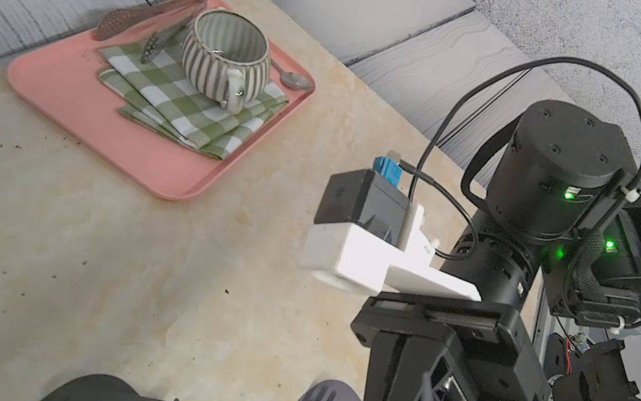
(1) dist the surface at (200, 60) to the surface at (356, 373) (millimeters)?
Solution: 376 mm.
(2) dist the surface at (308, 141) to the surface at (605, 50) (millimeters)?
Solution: 456 mm.
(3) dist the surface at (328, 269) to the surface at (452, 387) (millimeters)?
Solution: 87 mm.
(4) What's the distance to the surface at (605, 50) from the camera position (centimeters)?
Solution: 52.5 cm.
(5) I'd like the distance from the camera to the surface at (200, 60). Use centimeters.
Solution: 51.2 cm.
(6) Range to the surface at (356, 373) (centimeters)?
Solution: 46.5 cm.
